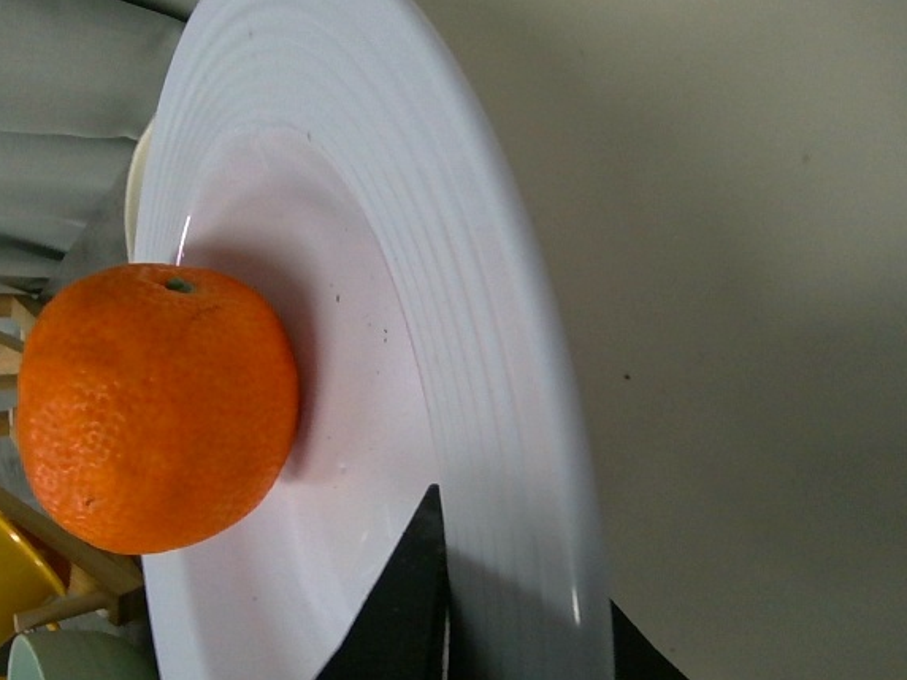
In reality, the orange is 0.064 m wide.
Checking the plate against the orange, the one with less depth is the plate.
